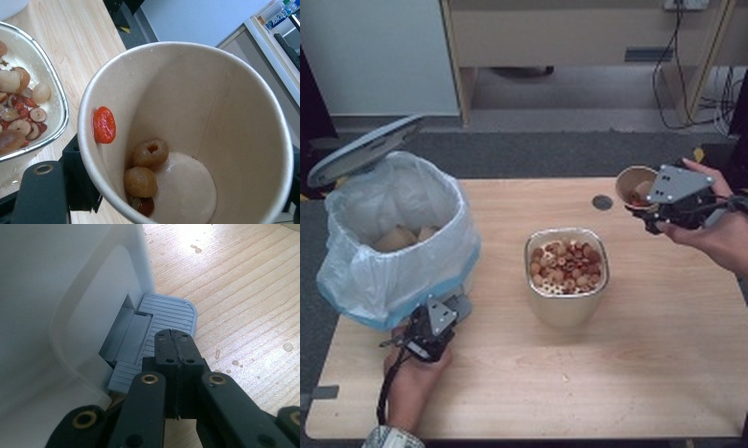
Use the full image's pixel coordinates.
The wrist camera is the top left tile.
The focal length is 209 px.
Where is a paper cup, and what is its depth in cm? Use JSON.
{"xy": [217, 119], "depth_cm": 11.7}
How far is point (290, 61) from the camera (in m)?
1.275
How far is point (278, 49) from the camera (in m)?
1.221
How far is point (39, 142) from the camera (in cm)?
17.5
